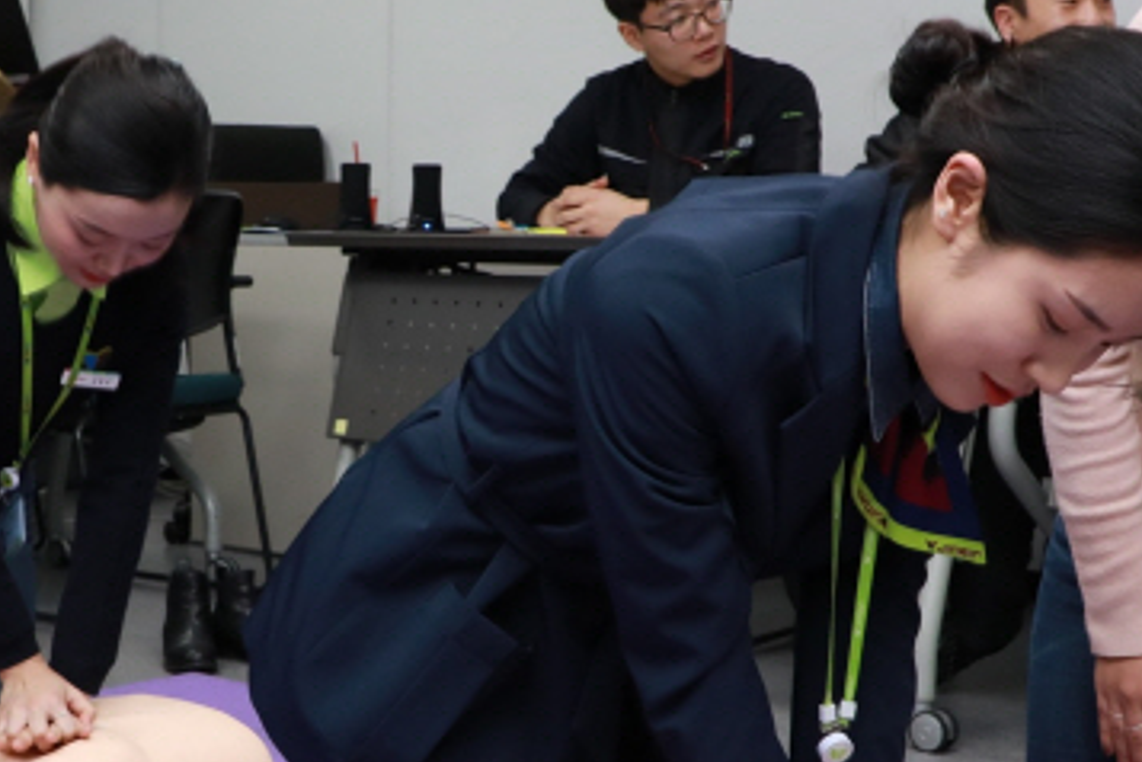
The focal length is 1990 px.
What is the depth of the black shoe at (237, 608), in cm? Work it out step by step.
Opposite edges: (237, 561), (227, 657)
True size across the line of sight ≈ 16.6 cm
Apparent size = √((237 - 227)² + (657 - 561)²) = 97 px
Depth = focal length × true size / apparent size = 1990 × 16.6 / 97 = 340.6 cm
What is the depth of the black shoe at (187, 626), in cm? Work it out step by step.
Opposite edges: (190, 565), (190, 672)
True size across the line of sight ≈ 18.0 cm
Apparent size = 672 - 565 = 107 px
Depth = focal length × true size / apparent size = 1990 × 18.0 / 107 = 334.8 cm
